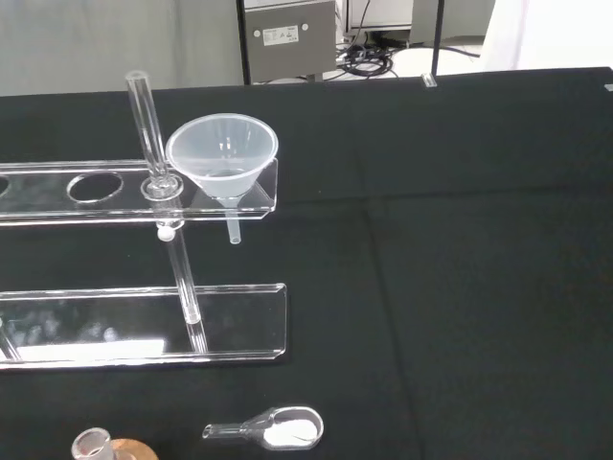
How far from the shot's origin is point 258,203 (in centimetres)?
48.0

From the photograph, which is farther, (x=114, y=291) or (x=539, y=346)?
(x=114, y=291)

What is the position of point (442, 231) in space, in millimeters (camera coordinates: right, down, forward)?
(166, 0, 727)

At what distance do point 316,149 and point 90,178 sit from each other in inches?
16.09

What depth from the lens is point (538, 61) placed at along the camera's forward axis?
1331 mm

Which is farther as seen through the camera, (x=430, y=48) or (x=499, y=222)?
(x=430, y=48)

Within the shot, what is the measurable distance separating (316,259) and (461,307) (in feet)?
0.570

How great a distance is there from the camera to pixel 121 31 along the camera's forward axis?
153.2cm

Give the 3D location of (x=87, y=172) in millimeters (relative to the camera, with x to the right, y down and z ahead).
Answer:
(-194, -52, 517)

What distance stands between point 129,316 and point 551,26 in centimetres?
110.2

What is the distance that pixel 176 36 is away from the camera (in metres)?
1.559

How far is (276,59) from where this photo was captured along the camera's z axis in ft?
6.699

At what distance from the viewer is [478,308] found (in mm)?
634

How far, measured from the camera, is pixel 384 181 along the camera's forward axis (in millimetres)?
807

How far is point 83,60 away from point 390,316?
1.289m

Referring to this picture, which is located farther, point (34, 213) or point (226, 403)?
point (226, 403)

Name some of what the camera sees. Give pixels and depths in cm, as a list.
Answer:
- funnel [222, 154]: 50.6 cm
- vertical post [154, 135]: 46.6 cm

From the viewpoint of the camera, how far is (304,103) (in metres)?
0.972
